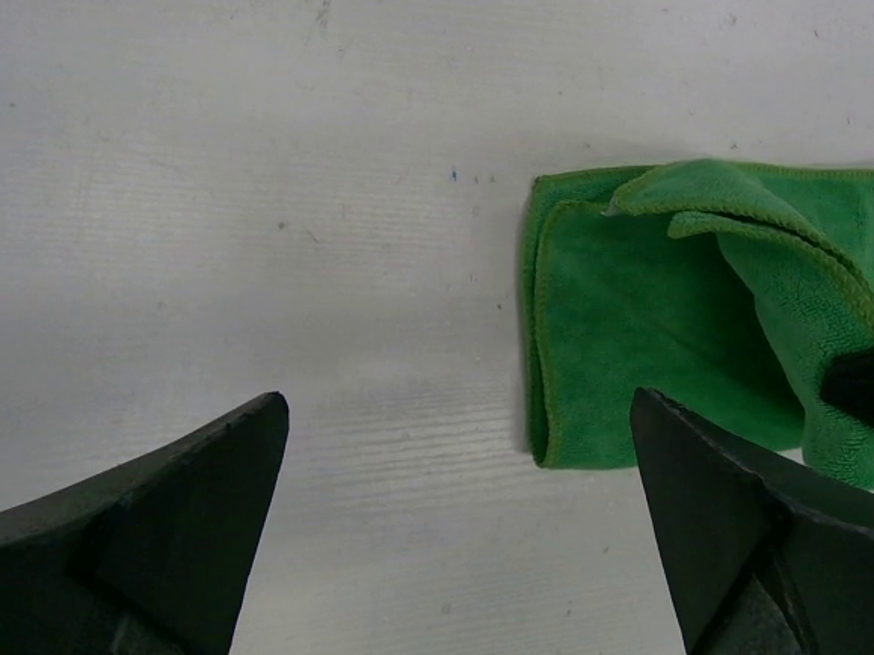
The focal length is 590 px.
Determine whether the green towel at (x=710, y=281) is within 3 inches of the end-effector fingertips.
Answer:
nope
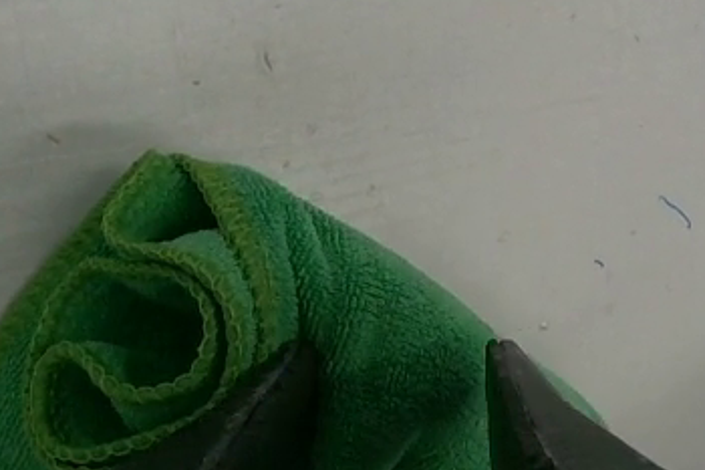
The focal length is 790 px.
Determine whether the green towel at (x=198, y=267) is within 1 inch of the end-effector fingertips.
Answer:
nope
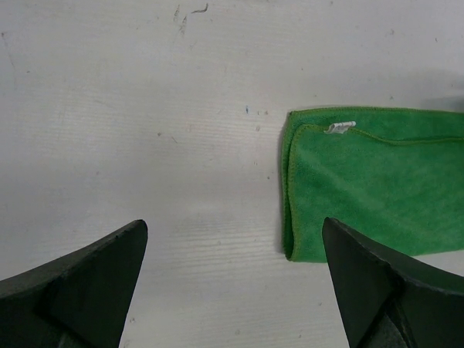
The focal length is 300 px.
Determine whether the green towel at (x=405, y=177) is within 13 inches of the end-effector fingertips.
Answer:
yep
